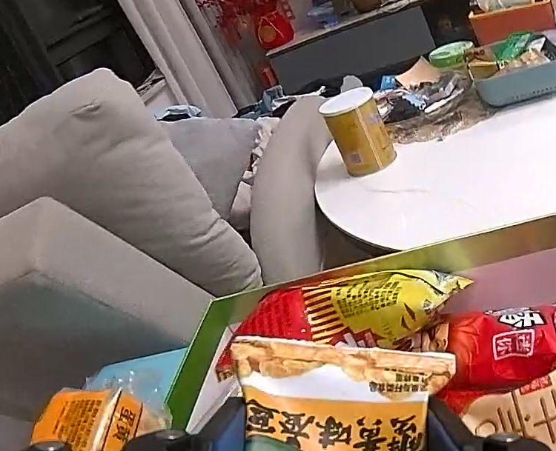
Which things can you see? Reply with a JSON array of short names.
["orange and white snack bag", "red and yellow bag", "red bag", "orange snack packet", "open box", "yellow canister", "white table", "grey sofa", "blue basket", "curtain"]
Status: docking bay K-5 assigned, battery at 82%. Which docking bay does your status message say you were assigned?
Bay K-5
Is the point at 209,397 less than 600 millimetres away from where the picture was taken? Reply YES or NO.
YES
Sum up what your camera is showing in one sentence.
Packaged snacks sit in and around an open box in a living room, with a grey sofa and a white table behind them.
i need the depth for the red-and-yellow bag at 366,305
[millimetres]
262 millimetres
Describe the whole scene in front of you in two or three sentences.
In the foreground, an orange and white snack bag is at my gripper, above an open box with a green edge that holds more colourful packets. Behind it are a grey sofa and a white table with a yellow canister, a blue basket and some clutter on it. Light curtains and red hanging decorations can be seen at the back of the room.
